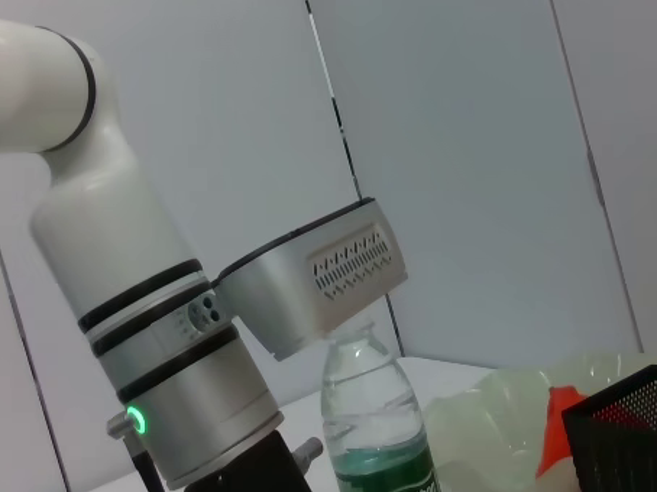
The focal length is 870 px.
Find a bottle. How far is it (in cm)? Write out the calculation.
Pixel: (371, 410)
Edges: (325, 435), (419, 412)
Apparent size = sqrt((419 - 325)**2 + (435 - 412)**2) = 97 px
Real size ~ 5.8 cm
Depth = focal length * real size / apparent size = 870 * 5.8 / 97 = 52.0 cm
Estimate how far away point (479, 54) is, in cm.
82.0
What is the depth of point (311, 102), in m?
1.055
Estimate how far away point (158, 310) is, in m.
0.404
